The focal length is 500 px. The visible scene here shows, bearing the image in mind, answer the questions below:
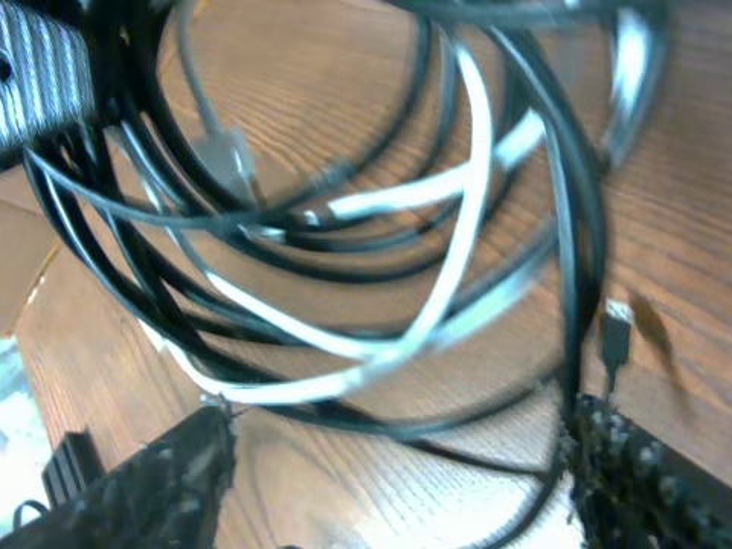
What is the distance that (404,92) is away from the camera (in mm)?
453

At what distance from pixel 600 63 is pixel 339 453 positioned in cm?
34.0

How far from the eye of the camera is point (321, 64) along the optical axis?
21.58 inches

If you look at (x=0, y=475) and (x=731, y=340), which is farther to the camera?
(x=0, y=475)

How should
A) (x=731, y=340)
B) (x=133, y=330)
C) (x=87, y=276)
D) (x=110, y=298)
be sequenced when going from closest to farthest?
(x=731, y=340)
(x=133, y=330)
(x=110, y=298)
(x=87, y=276)

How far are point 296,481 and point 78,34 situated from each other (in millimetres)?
357

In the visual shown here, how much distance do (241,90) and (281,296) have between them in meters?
0.318

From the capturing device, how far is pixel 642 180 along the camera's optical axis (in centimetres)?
29.9

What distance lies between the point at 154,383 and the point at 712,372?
506 millimetres

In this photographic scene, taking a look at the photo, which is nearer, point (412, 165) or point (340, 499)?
point (340, 499)

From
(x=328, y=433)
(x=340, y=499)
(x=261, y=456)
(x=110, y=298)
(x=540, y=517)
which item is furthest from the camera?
(x=110, y=298)

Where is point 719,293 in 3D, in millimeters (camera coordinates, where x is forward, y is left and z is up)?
(256, -189, -10)

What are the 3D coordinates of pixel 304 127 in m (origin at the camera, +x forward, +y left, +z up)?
(0.529, 0.065, 0.157)

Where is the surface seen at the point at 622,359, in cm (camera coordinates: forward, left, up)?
(27.4, -14.6, -4.8)

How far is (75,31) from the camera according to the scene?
0.091 metres

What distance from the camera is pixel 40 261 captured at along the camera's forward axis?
0.847m

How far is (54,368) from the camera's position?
0.700 m

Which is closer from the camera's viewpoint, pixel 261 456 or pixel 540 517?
pixel 540 517

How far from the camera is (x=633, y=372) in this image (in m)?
0.268

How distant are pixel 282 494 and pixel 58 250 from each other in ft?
2.159

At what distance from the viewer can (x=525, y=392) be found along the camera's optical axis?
301 mm

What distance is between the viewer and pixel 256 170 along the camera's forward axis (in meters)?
0.555

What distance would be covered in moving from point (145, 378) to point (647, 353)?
497 mm
